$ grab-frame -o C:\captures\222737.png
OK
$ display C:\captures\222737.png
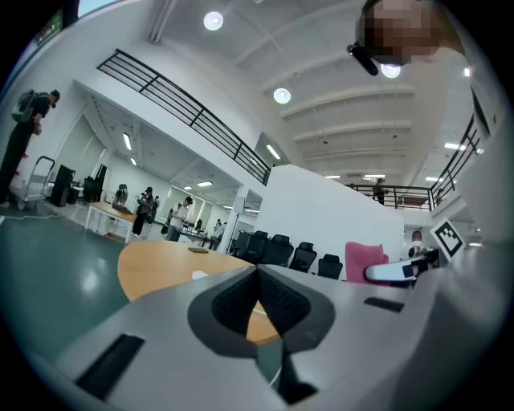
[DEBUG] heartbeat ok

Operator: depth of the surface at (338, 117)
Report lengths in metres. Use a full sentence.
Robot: Judging by eye, the surface at (338, 117) is 3.43 meters from the camera.
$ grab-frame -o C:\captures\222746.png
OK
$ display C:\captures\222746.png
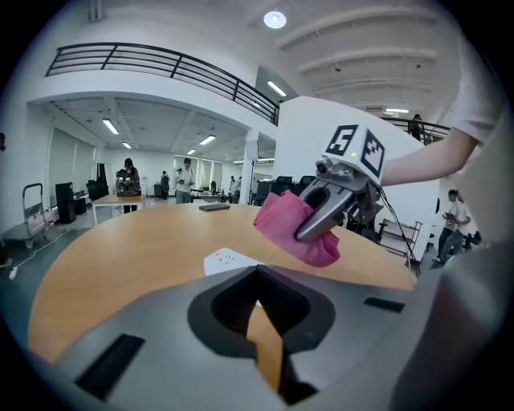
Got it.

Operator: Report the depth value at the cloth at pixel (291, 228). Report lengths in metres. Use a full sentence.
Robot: Looking through the camera, the cloth at pixel (291, 228) is about 0.17 meters away.
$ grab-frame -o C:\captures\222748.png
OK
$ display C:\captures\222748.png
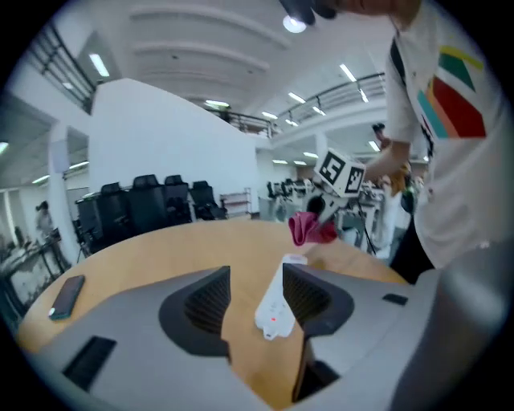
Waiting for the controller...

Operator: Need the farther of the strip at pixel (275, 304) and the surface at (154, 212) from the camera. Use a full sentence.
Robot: Of the strip at pixel (275, 304) and the surface at (154, 212), the more remote from the camera is the surface at (154, 212).
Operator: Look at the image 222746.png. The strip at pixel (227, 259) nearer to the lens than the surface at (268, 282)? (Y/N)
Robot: N
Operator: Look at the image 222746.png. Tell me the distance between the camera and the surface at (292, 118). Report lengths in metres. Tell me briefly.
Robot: The depth of the surface at (292, 118) is 2.89 meters.
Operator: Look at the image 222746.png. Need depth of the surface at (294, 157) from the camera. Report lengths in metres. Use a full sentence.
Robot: Along the camera's viewing axis, the surface at (294, 157) is 2.95 meters out.
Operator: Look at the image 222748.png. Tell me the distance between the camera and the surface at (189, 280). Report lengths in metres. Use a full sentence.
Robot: The surface at (189, 280) lies at roughly 0.07 meters from the camera.
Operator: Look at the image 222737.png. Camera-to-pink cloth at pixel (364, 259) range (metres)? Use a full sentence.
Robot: The pink cloth at pixel (364, 259) lies at roughly 0.16 meters from the camera.
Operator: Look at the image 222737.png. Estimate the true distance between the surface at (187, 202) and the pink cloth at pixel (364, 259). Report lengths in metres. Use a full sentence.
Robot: The surface at (187, 202) and the pink cloth at pixel (364, 259) sit about 3.44 meters from each other.
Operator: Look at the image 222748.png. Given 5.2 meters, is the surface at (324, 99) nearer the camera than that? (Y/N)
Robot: Y
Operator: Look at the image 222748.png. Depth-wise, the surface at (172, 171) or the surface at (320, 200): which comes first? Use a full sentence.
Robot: Checking the surface at (172, 171) against the surface at (320, 200), the one with less depth is the surface at (320, 200).
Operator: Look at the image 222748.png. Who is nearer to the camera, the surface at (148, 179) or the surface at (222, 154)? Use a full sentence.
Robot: Of the surface at (148, 179) and the surface at (222, 154), nearest the camera position is the surface at (148, 179).
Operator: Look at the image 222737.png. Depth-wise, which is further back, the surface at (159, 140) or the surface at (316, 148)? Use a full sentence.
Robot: Of the surface at (159, 140) and the surface at (316, 148), the one sitting further away is the surface at (316, 148).
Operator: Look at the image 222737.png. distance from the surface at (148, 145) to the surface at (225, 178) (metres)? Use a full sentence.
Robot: Measured point to point, the surface at (148, 145) and the surface at (225, 178) are 2.75 meters apart.
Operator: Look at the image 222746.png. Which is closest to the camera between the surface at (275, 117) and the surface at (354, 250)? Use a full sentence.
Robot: Of the two, the surface at (275, 117) and the surface at (354, 250), the one nearest the camera is the surface at (354, 250).
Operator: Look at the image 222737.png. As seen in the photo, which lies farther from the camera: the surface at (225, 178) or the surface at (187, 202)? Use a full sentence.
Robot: Of the surface at (225, 178) and the surface at (187, 202), the one farther from the camera is the surface at (225, 178).
